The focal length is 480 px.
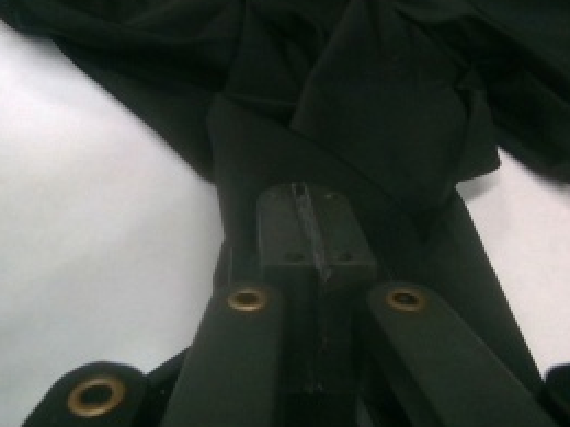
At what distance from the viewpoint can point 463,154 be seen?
207 mm

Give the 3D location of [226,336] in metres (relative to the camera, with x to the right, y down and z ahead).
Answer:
(-0.008, 0.017, 0.066)

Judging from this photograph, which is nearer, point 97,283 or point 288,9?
point 97,283

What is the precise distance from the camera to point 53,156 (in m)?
0.186

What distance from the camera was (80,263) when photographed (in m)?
0.164

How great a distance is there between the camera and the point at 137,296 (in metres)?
0.162

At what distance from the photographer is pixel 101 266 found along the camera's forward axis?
16.5 centimetres

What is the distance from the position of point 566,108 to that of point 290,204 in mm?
175

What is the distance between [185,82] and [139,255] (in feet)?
0.273

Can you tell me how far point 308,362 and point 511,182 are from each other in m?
0.173

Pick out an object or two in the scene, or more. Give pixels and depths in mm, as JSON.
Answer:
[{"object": "black cloth", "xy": [400, 73], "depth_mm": 221}]

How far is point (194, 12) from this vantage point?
0.715 feet

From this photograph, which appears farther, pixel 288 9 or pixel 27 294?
pixel 288 9

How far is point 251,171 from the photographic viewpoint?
16.5 cm

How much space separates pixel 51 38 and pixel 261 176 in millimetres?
139

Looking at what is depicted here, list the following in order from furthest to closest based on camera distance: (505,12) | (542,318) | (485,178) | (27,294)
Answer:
(505,12)
(485,178)
(542,318)
(27,294)

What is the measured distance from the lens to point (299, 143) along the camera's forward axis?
0.580ft

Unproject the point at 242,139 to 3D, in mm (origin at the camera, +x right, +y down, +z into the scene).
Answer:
(-16, -28, 177)
